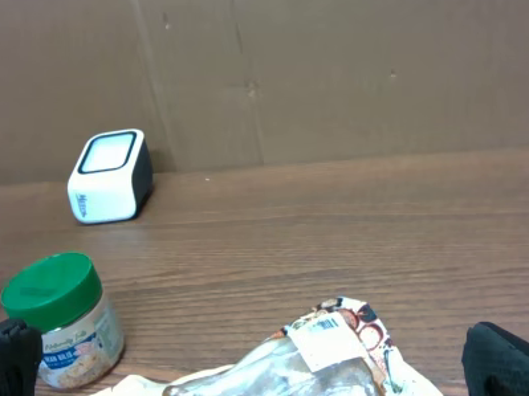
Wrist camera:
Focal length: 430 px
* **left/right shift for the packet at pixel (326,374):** Right 4.0 centimetres.
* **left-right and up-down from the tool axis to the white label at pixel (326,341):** Right 4.3 centimetres; down 14.0 centimetres.
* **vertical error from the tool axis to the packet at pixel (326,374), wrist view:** Down 14.2 centimetres.
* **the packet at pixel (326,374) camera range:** 26.1 centimetres.
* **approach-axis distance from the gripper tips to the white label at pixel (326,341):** 14.4 centimetres.
